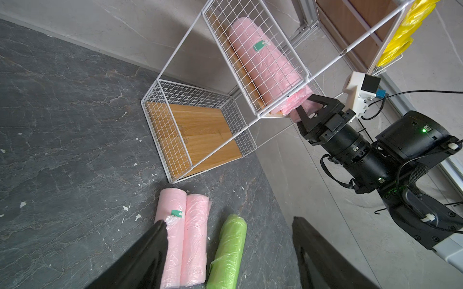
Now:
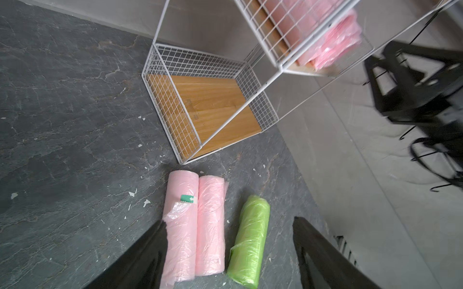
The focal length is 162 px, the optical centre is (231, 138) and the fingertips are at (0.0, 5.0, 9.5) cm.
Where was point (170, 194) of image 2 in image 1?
[161, 209]
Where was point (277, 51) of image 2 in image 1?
[256, 104]
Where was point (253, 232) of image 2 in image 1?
[231, 247]
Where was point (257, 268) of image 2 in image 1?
[234, 280]
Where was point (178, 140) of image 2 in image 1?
[170, 161]
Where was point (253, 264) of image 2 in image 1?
[231, 276]
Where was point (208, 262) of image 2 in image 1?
[191, 272]
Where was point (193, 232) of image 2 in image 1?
[180, 244]
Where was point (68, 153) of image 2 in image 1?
[73, 167]
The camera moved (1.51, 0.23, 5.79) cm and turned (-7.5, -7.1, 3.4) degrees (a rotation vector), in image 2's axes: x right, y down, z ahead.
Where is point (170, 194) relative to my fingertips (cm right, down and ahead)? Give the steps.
Match in image 1: (161, 209)
Lens distortion: small
Corrected for the turn = (161, 209) rotated by (7.5, 7.1, -3.4) degrees = (190, 186)
Shift in x = 190 - 170 = 20 px
Pixels from centre = 190 - 231 = -41 px
Depth = (focal length × move right - pixels from centre × move ahead) / shift = (162 × 1.51 - (-41) × 5.79) / 20 = (244.62 - (-237.39)) / 20 = 482.01 / 20 = 24.1 cm
Right of the camera ≈ -9.1 cm
Down from the camera ≈ 7.9 cm
Offset = (right, down, depth) - fingertips = (-9.1, 7.9, 24.1) - (0.0, 5.0, 9.5) = (-9.1, 2.9, 14.6) cm
Between the fingers? no
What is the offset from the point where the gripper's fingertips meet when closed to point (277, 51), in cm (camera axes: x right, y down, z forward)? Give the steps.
Match in image 1: (256, 104)
Lens distortion: small, but non-square pixels can throw off triangulation
Estimated depth ≈ 15.5 cm
Right of the camera ≈ 4.4 cm
Down from the camera ≈ -7.8 cm
Offset = (right, down, depth) - fingertips = (4.4, -7.8, 15.5) - (0.0, 5.0, 9.5) = (4.4, -12.8, 6.0) cm
Between the fingers? no
